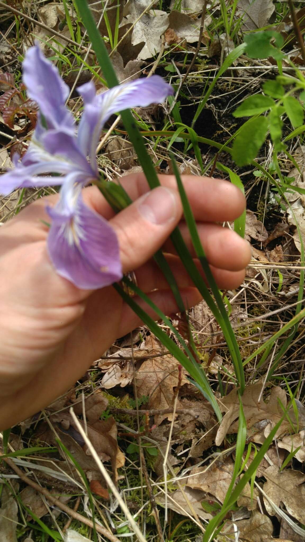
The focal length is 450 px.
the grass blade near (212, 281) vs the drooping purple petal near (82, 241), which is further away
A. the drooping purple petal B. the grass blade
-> B
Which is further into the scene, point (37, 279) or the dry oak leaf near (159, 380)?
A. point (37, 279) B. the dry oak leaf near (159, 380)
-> B
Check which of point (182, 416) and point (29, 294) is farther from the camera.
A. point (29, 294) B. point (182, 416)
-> B
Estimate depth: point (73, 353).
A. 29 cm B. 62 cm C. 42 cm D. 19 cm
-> A
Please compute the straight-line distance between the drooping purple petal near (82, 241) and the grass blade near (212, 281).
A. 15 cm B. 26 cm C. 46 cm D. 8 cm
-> D
